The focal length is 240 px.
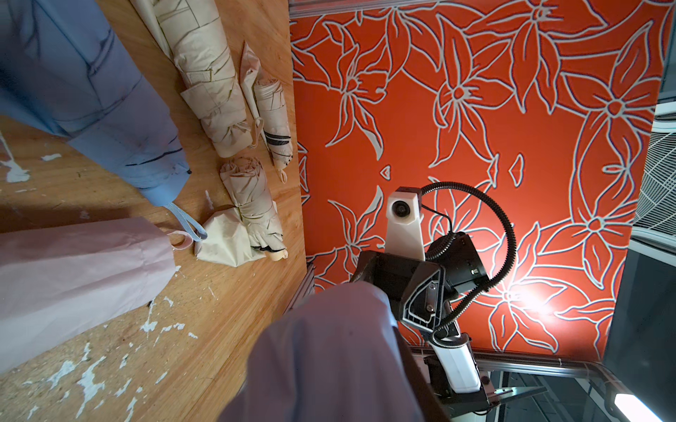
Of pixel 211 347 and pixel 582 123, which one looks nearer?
pixel 211 347

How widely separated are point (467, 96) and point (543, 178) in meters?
0.305

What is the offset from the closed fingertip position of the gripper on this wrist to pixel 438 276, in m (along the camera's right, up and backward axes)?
(0.109, -0.026, -0.172)

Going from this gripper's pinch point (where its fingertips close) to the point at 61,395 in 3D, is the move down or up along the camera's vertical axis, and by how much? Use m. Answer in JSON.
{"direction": "down", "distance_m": 0.078}

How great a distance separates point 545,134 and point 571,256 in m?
0.346

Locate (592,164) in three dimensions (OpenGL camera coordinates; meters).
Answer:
(0.677, 0.100, -0.640)

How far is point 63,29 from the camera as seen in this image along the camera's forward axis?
0.444ft

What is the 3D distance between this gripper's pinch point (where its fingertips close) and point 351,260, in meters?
0.723

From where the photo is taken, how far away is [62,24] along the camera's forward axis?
13.5 centimetres

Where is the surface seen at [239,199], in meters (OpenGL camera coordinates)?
(-0.148, 0.006, -0.342)

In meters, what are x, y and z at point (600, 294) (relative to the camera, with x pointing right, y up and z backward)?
(0.766, -0.253, -0.701)

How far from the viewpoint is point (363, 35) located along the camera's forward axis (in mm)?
669

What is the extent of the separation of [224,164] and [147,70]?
0.444ft

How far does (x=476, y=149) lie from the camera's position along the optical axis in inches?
26.74

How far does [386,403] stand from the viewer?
6.7 centimetres

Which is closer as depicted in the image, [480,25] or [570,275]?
[480,25]

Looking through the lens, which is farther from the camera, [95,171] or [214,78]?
[214,78]

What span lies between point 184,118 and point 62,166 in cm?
12.9

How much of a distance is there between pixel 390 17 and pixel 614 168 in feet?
2.343

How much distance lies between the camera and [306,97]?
72.5 cm

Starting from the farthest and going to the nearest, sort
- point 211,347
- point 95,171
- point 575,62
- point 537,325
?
point 537,325, point 575,62, point 211,347, point 95,171

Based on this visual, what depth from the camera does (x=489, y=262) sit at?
28.87 inches

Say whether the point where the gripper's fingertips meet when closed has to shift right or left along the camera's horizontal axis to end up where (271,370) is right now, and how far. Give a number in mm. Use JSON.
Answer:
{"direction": "left", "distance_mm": 22}

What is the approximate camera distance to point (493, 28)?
62.0 cm

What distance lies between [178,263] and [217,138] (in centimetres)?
14.8

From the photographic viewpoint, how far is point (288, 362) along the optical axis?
0.074 meters

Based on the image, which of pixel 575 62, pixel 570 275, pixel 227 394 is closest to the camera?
pixel 227 394
